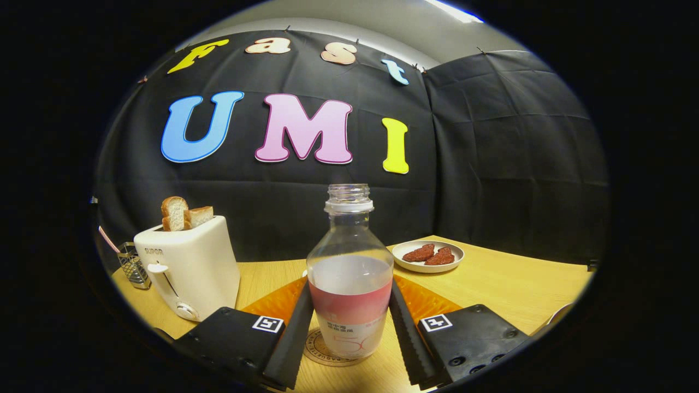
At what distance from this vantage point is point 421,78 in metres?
0.895

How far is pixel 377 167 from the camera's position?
68.1 cm

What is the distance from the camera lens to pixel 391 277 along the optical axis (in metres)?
0.111

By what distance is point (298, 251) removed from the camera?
0.525 m

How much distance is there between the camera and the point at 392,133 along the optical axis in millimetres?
724

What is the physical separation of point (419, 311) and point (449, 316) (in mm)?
21

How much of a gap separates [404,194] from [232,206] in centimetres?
67.4

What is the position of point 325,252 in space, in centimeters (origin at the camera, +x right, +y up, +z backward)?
(-1.9, -3.5, -10.9)

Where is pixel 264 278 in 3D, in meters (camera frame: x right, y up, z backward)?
(-0.194, -0.186, -0.320)

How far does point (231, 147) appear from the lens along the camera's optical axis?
401 mm

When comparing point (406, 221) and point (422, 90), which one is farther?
point (422, 90)

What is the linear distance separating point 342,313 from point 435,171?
0.991 meters

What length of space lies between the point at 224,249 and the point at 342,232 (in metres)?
0.242

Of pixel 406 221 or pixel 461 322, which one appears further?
pixel 406 221

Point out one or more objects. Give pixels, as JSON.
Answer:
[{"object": "bench", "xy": [508, 289]}]

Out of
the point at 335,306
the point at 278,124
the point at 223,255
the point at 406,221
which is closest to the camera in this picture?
the point at 335,306

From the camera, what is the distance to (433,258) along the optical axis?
1.331 feet

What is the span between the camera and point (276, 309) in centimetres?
8.5
